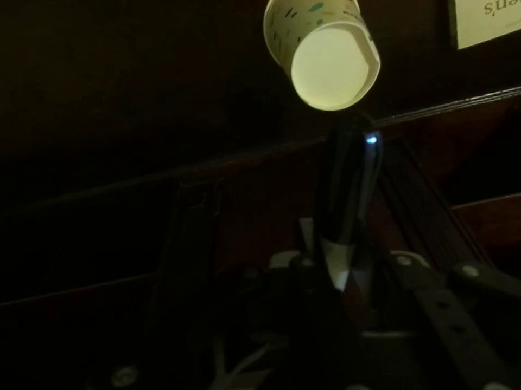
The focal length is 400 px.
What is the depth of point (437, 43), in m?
0.368
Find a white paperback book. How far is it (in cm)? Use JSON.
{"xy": [484, 19], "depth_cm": 33.7}
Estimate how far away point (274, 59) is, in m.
0.372
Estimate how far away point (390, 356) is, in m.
0.089
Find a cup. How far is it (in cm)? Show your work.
Pixel: (320, 45)
Opposite edges: (280, 65), (367, 28)
Apparent span = sqrt((367 - 280)^2 + (65 - 28)^2) = 95 px
True span: about 6.4 cm
Depth = focal length * true span / apparent span = 400 * 6.4 / 95 = 26.9 cm
